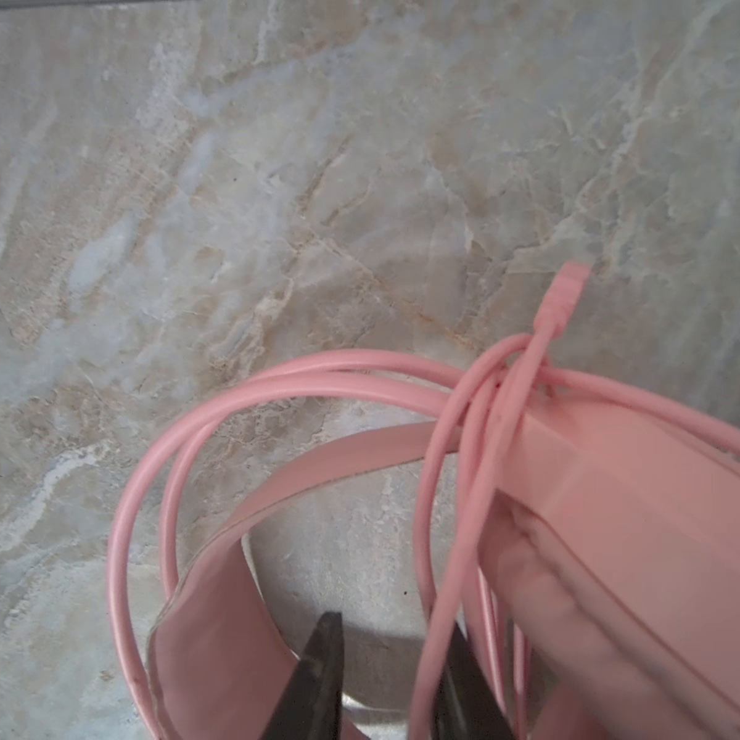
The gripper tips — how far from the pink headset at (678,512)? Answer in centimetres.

6.5 centimetres

